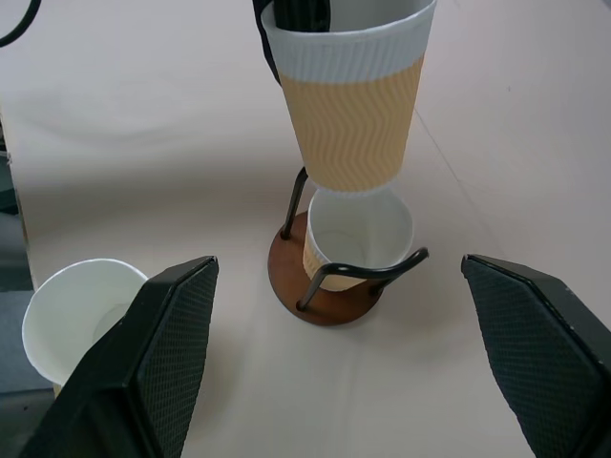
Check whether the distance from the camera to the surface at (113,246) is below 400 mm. yes
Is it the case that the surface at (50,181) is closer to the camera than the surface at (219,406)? no
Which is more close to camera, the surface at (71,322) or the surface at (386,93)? the surface at (386,93)
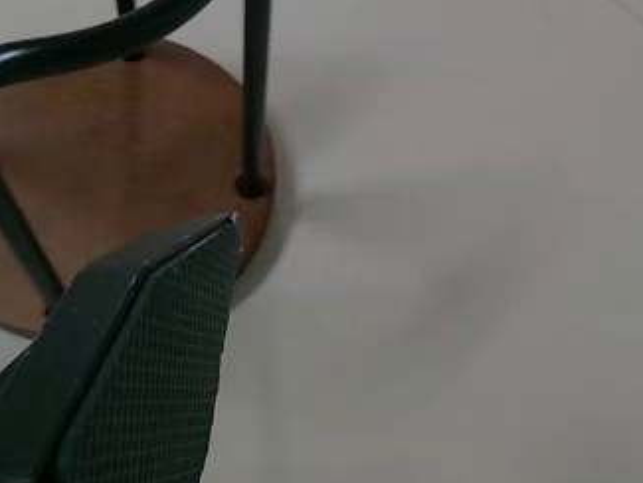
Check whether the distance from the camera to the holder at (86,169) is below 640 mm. yes
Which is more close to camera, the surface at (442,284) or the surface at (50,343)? the surface at (50,343)
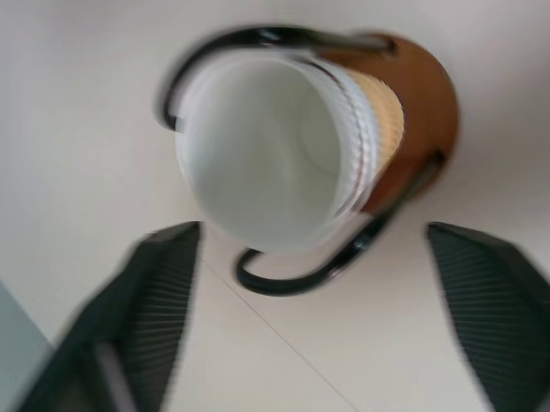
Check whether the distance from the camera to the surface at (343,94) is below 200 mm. yes
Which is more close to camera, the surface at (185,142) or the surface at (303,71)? the surface at (303,71)
